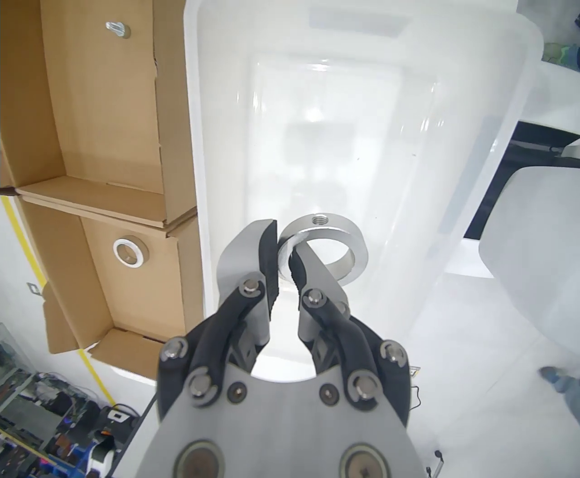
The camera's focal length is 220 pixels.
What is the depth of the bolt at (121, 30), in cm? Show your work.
Actual size ~ 2.2 cm
Opposite edges: (106, 22), (130, 35)
Size in pixels = sqrt((130 - 106)**2 + (35 - 22)**2) = 27 px
Distance = focal length * actual size / size in pixels = 220 * 2.2 / 27 = 17.9 cm
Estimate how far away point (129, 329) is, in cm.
43.1
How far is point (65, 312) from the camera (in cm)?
34.0
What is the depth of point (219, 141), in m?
0.237
